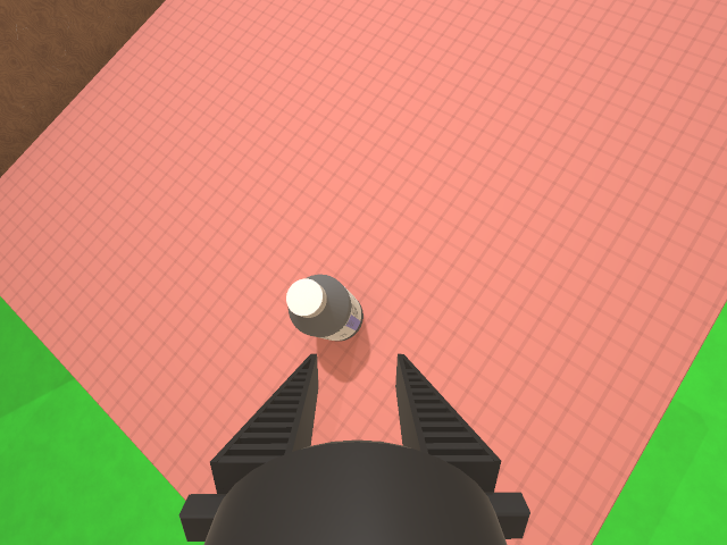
[INFO] measured depth of the spot at column 102, row 514 (inches): 41
[INFO] the spot at column 466, row 116 camera range (inches): 17
[INFO] the bottle at column 324, row 308 z-depth (inches): 11
